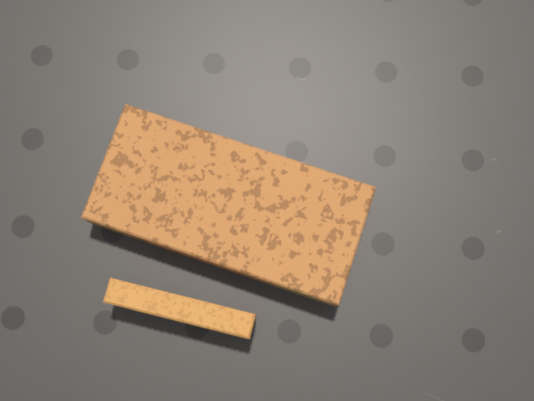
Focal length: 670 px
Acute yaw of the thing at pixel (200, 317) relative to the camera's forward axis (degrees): 78
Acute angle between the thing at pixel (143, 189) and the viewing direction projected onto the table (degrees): 74
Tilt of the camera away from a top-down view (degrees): 10
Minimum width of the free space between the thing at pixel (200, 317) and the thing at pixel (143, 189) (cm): 1.3
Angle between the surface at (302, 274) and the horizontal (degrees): 0
